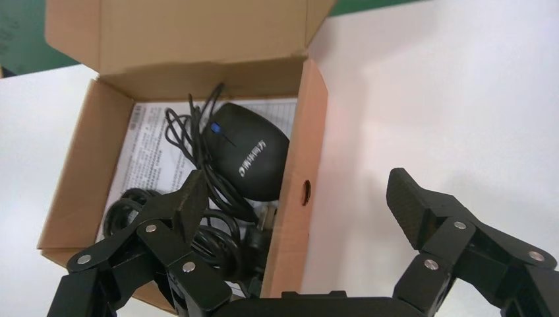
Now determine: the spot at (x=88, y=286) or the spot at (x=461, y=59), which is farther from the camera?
spot at (x=461, y=59)
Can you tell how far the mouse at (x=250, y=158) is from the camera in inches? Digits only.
7.5
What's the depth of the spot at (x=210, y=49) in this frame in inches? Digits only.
8.2
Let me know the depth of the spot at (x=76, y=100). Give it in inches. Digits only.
14.0
